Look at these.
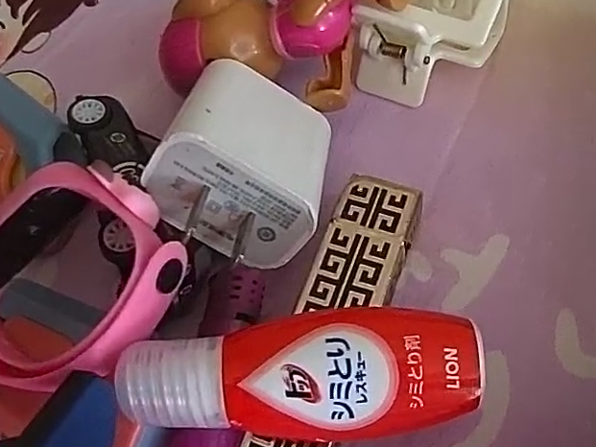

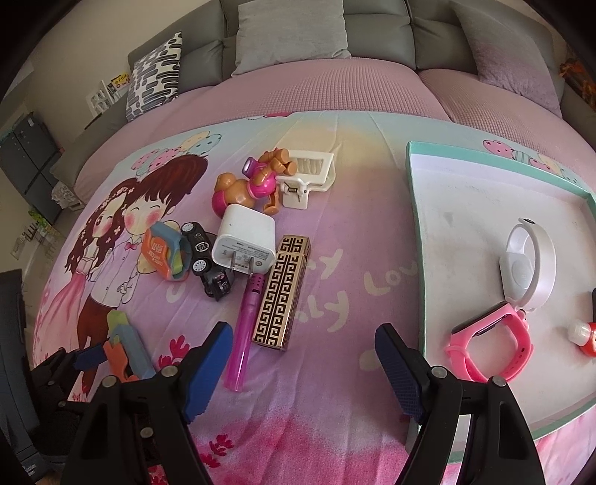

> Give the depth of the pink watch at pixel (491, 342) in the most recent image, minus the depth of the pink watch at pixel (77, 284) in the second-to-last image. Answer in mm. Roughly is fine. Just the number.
-56
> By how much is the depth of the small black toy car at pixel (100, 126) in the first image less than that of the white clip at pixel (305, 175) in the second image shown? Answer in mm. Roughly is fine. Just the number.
26
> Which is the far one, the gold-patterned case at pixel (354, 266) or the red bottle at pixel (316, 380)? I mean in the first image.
gold-patterned case
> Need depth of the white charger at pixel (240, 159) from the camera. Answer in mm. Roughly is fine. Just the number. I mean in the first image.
130
